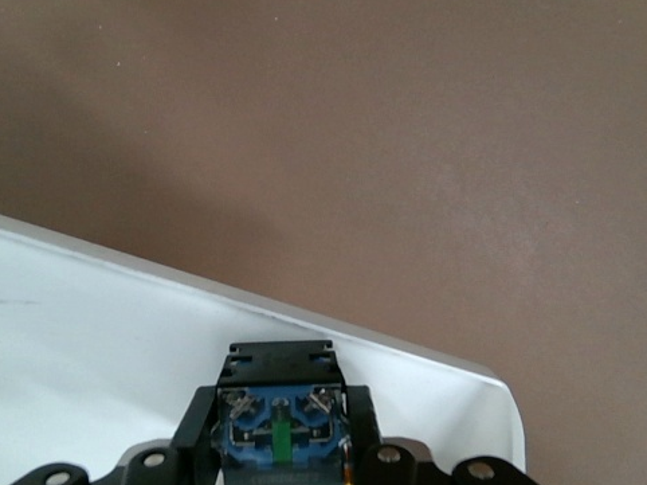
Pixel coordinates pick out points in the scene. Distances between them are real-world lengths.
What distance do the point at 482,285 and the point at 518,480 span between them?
30.1 cm

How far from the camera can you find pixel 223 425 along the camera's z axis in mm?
134

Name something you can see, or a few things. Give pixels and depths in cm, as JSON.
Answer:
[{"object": "button", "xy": [282, 430], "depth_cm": 13.2}]

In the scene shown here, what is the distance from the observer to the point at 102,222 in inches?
14.20

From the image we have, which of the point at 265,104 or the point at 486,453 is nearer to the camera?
the point at 486,453

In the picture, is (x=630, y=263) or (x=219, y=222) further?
(x=630, y=263)

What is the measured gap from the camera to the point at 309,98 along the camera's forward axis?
0.356 metres

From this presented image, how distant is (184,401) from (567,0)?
36.2 centimetres

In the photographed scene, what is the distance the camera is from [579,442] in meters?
0.434

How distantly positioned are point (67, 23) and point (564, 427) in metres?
0.479

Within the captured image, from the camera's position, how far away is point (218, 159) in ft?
1.178

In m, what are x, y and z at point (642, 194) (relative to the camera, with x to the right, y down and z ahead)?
(0.242, -0.037, 0.393)

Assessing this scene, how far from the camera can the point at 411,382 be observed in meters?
0.166

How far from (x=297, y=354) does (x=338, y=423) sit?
0.082 feet

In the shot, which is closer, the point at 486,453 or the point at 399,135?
the point at 486,453

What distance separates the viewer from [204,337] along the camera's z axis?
0.527ft

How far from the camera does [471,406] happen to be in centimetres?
16.8

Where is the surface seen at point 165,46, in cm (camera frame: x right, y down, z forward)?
(-10.5, -13.1, 34.0)
